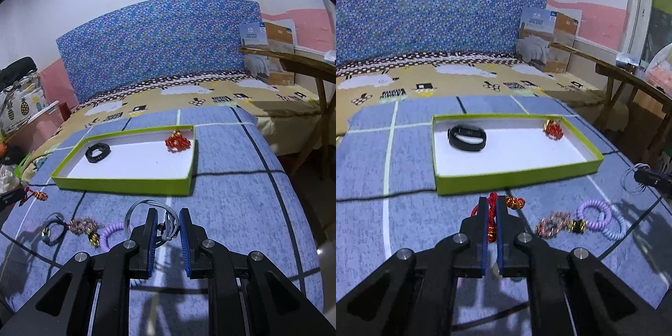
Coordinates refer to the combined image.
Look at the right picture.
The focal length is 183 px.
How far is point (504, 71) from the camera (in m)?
1.071
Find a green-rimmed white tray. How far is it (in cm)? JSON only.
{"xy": [517, 178], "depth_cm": 23.3}
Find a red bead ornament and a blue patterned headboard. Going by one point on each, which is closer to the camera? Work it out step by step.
Red bead ornament: pixel (553, 129), depth ≈ 36.0 cm
Blue patterned headboard: pixel (429, 10), depth ≈ 95.3 cm
Compare the depths: 36.0 < 95.3
Answer: red bead ornament
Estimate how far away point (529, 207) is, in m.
0.223
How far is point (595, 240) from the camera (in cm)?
18.9
